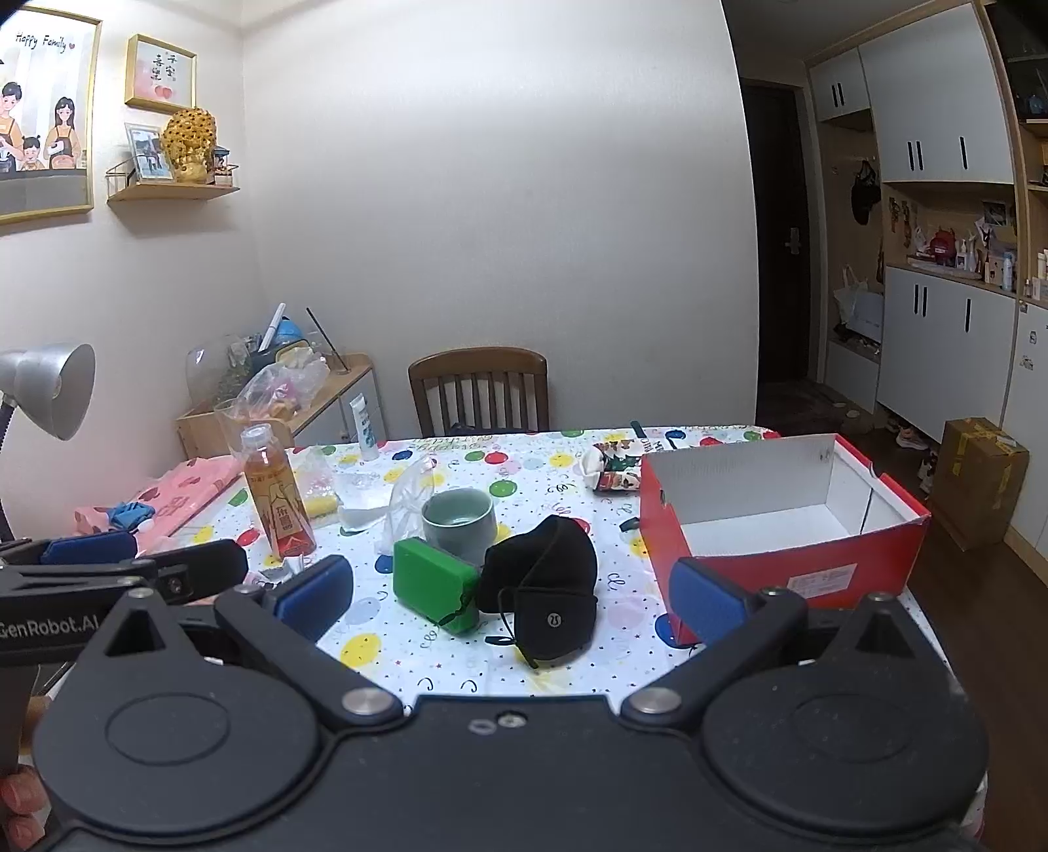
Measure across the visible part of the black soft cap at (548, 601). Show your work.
True size ~ 12.8 cm
Edge pixels: (514, 536), (576, 654)
Apparent size = sqrt((576 - 514)**2 + (654 - 536)**2) = 133 px
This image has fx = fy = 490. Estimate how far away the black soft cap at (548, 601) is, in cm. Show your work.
Distance = focal length * true size / apparent size = 490 * 12.8 / 133 = 47.2 cm
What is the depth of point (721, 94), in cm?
112.9
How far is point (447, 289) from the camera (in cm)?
145.7
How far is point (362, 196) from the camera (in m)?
1.342
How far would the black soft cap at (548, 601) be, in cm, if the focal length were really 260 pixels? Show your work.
Distance = focal length * true size / apparent size = 260 * 12.8 / 133 = 25.0 cm
